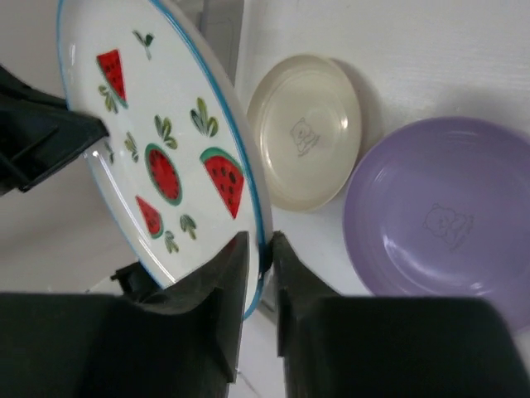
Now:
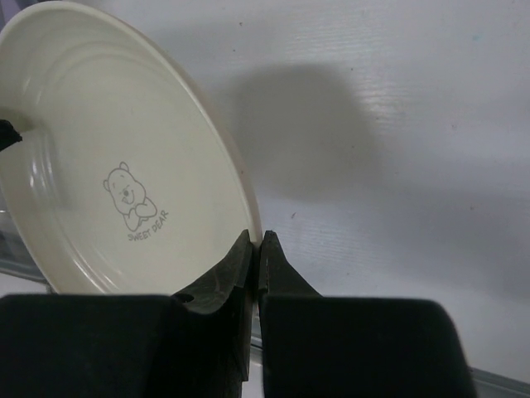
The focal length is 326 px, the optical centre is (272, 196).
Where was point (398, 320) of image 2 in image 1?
on the gripper
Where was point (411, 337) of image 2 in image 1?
on the gripper
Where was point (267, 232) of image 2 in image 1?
on the gripper
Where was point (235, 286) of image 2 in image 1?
on the gripper
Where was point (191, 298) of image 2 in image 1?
on the gripper
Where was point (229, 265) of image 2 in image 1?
on the gripper
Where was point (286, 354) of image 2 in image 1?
on the gripper
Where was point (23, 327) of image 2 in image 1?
on the gripper
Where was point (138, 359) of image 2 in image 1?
on the gripper
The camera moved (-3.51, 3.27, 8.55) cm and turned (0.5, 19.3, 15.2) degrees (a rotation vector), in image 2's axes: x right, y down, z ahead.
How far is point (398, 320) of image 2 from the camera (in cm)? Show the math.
Match in image 1: it moves with the camera, so can't triangulate
Estimated depth ~ 3.2 cm
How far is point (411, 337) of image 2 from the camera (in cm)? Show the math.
Match in image 1: it moves with the camera, so can't triangulate
Estimated depth ~ 3.1 cm
